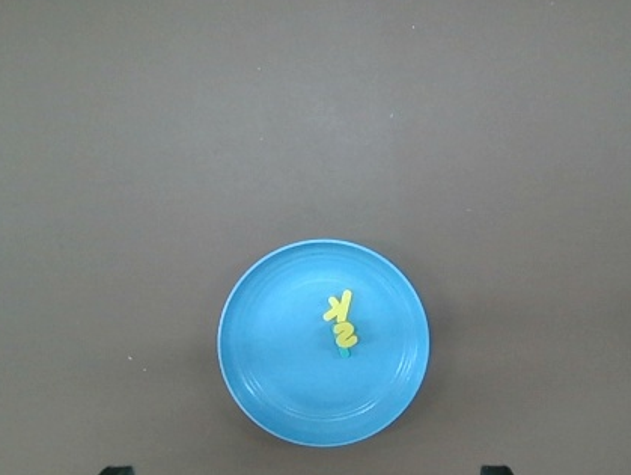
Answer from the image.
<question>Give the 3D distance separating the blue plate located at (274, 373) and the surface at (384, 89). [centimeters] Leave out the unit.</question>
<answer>29.1</answer>
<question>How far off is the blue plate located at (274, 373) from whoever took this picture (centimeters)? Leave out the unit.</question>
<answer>56.3</answer>
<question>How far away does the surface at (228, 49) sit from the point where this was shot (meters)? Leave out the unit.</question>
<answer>0.557</answer>
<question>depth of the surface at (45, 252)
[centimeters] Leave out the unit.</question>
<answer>57.0</answer>
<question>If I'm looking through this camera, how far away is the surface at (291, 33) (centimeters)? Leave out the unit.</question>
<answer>55.6</answer>
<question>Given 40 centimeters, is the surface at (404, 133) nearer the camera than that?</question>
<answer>no</answer>
